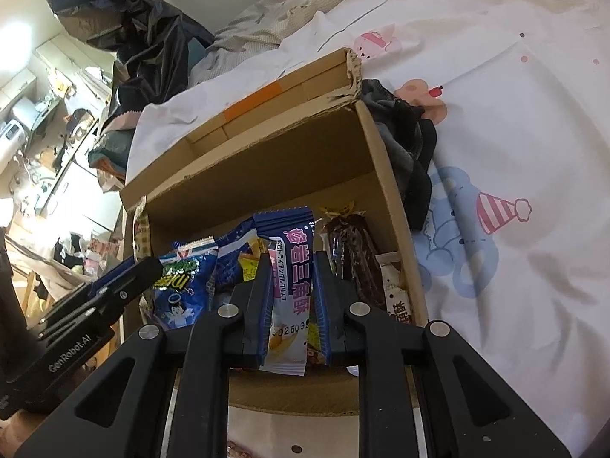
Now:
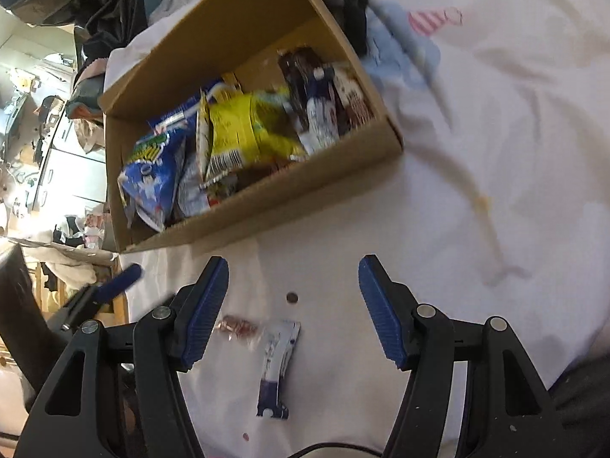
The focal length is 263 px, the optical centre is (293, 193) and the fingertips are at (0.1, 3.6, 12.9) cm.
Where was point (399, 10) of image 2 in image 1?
[467, 186]
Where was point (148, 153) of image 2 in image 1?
[176, 281]
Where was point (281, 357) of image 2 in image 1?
out of view
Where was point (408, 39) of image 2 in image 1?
[470, 228]
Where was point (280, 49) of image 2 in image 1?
[330, 210]
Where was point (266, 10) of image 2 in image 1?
[325, 160]
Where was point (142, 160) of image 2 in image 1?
[169, 288]
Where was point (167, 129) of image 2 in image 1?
[195, 253]
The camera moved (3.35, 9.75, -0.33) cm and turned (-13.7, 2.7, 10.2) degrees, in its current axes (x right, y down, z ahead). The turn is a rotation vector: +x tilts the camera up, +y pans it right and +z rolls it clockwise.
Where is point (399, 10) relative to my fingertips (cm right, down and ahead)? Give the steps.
Match in image 1: (467, 186)
Lens distortion: too large to triangulate
Estimated depth ≈ 19.6 cm
Right of the camera ≈ 10.4 cm
Down from the camera ≈ -17.9 cm
Offset = (right, down, depth) − fingertips = (10.4, -17.9, 19.6) − (0.1, 3.6, 12.9) = (10.3, -21.5, 6.7) cm
Between the fingers? no
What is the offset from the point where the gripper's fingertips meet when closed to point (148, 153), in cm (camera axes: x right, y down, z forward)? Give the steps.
Match in image 1: (176, 281)
Lens distortion: too large to triangulate
Estimated depth ≈ 22.8 cm
Right of the camera ≈ -14.1 cm
Down from the camera ≈ -3.9 cm
Offset = (right, down, depth) − fingertips = (-14.1, -3.9, 22.8) − (0.1, 3.6, 12.9) = (-14.2, -7.5, 9.9) cm
Between the fingers? no
